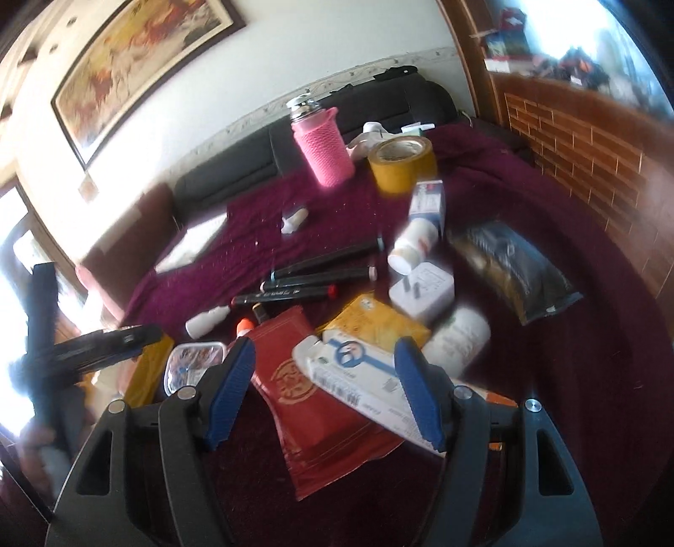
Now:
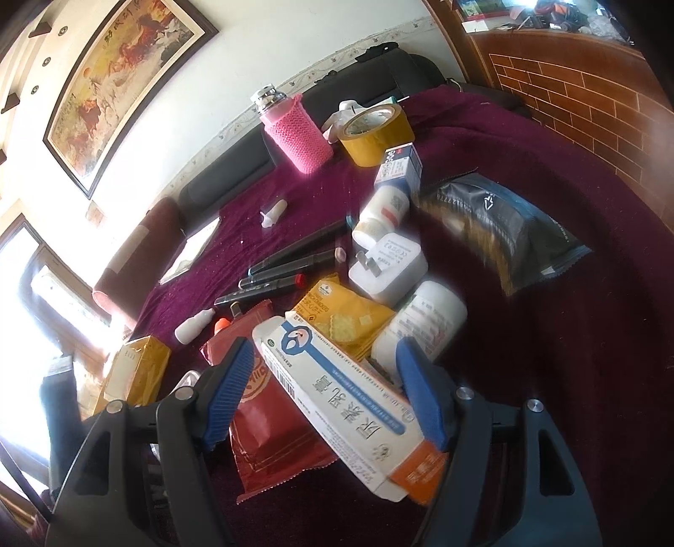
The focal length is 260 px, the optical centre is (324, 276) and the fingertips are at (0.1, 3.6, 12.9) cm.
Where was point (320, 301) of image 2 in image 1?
[363, 314]
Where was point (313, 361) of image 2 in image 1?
[375, 369]
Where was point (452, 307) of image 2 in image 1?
[482, 329]
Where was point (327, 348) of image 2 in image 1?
[385, 357]
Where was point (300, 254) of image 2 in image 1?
[331, 266]
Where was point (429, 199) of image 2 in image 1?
[460, 238]
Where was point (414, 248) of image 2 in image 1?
[447, 278]
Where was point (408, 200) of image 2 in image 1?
[438, 234]
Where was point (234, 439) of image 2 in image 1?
[285, 438]
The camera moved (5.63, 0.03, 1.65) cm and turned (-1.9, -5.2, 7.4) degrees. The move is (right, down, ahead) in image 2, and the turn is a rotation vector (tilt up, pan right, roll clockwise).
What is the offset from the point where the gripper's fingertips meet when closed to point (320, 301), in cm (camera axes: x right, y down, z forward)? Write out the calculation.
In image 1: (363, 314)
Lens distortion: small
Corrected for the turn = (363, 314) rotated by (1.9, 5.2, -7.4) degrees = (391, 299)
Disparity in x = 391 - 320 = 71 px
Pixels from centre = 391 - 324 = 67 px
Depth = (focal length * move right - pixels from centre * move ahead) / disparity = (260 * 5.63 - 67 * 1.65) / 71 = (1463.8 - 110.55) / 71 = 1353.25 / 71 = 19.1 cm
Right of the camera = (x - centre x) * depth / focal length = (320 - 324) * 19.1 / 260 = -0.3 cm
Down from the camera = (y - centre y) * depth / focal length = (301 - 276) * 19.1 / 260 = 1.8 cm
Offset = (right, down, depth) - fingertips = (-0.3, 1.8, 19.1) - (0.1, 3.6, 12.9) = (-0.4, -1.8, 6.2) cm
Between the fingers? no
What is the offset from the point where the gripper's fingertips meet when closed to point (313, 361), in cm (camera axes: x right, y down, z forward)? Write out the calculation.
In image 1: (375, 369)
Lens distortion: small
Corrected for the turn = (375, 369) rotated by (1.9, 5.2, -7.4) degrees = (411, 353)
Disparity in x = 411 - 313 = 98 px
Pixels from centre = 411 - 324 = 87 px
Depth = (focal length * move right - pixels from centre * move ahead) / disparity = (260 * 5.63 - 87 * 1.65) / 98 = (1463.8 - 143.55) / 98 = 1320.25 / 98 = 13.5 cm
Right of the camera: about -0.6 cm
Down from the camera: about 4.6 cm
Offset = (right, down, depth) - fingertips = (-0.6, 4.6, 13.5) - (0.1, 3.6, 12.9) = (-0.7, 1.0, 0.6) cm
Between the fingers? maybe
